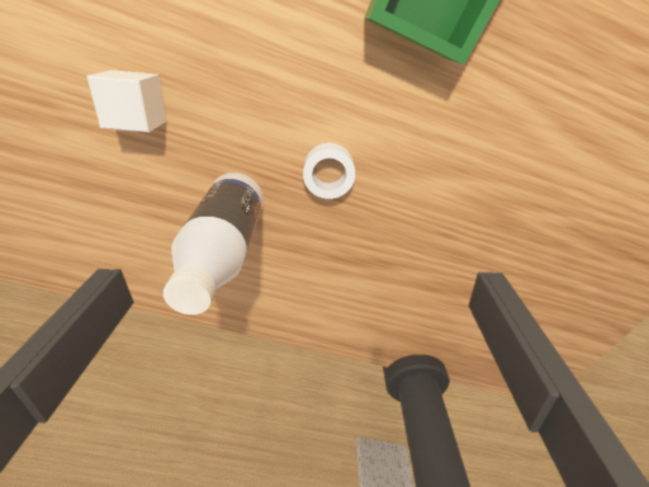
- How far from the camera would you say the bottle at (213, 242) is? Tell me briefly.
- 24cm.
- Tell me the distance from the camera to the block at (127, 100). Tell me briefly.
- About 26cm from the camera.
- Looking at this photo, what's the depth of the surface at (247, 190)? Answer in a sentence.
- The depth is 32cm.
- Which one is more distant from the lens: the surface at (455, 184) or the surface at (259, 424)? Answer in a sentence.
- The surface at (259, 424), it's more distant.
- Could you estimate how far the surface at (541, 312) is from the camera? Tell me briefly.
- About 43cm from the camera.
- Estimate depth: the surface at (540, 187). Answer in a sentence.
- It's roughly 34cm from the lens.
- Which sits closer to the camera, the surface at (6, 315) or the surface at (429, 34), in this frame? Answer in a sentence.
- The surface at (429, 34) is closer.
